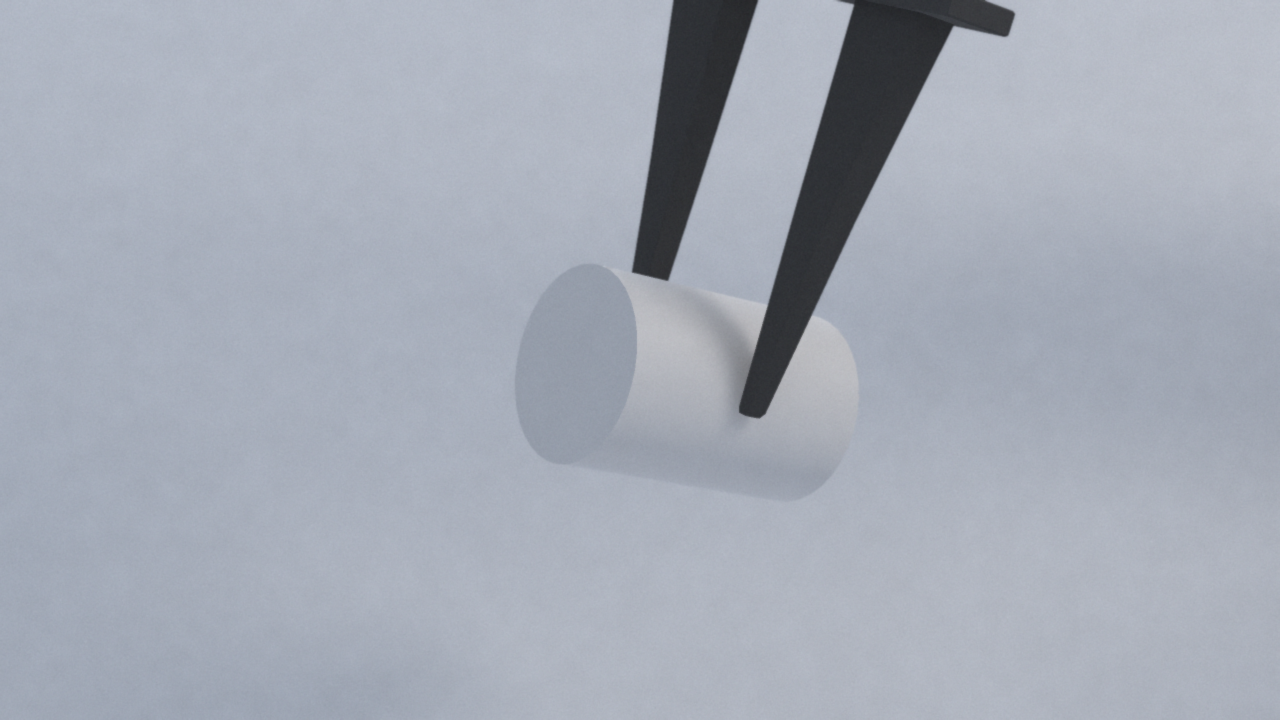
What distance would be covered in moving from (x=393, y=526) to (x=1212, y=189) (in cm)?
33.7

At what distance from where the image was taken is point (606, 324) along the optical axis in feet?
1.71

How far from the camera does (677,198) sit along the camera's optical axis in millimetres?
563

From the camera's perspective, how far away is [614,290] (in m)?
0.52

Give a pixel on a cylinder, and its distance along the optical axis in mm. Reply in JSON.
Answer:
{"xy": [678, 388], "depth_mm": 518}

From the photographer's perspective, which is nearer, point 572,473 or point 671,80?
point 671,80

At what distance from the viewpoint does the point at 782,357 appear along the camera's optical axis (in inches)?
20.63

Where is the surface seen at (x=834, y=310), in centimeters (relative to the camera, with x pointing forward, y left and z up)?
(76.0, -6.5, 1.7)

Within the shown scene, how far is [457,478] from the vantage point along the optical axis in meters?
0.69

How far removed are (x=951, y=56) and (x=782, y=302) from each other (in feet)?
1.34

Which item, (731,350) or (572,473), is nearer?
(731,350)

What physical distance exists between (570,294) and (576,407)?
2.8 cm

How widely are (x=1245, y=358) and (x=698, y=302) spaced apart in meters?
0.27

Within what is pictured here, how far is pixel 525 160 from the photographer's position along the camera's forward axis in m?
0.84

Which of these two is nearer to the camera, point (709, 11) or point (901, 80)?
point (901, 80)

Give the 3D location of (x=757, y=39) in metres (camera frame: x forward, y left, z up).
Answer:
(0.917, -0.048, 0.130)

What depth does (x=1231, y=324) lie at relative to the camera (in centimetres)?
75.2

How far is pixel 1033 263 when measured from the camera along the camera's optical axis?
782 millimetres
